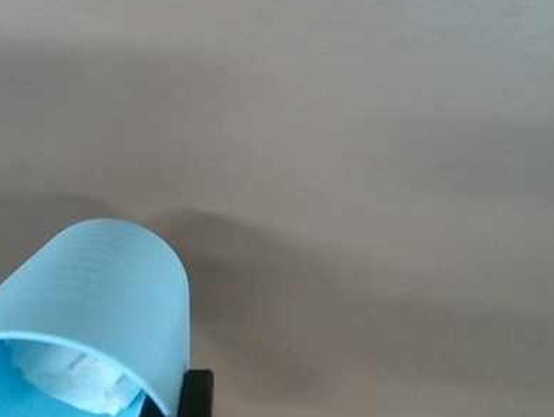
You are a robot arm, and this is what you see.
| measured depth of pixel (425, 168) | 8.9 in. |
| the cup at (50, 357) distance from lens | 7.5 in. |
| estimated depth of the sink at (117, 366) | Not visible. |
